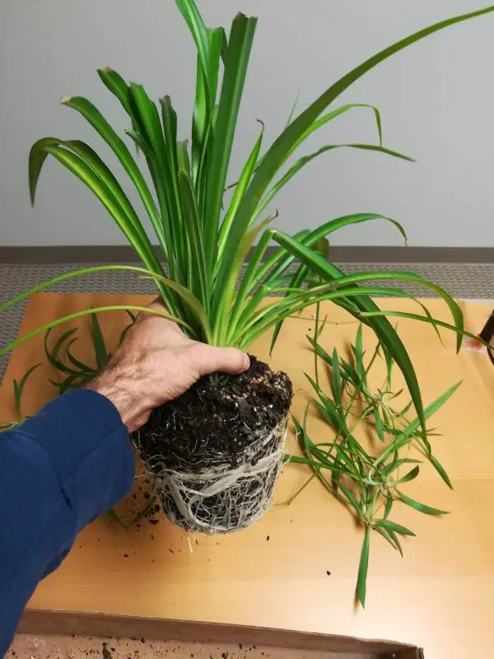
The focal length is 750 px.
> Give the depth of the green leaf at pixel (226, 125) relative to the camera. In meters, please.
0.680 m
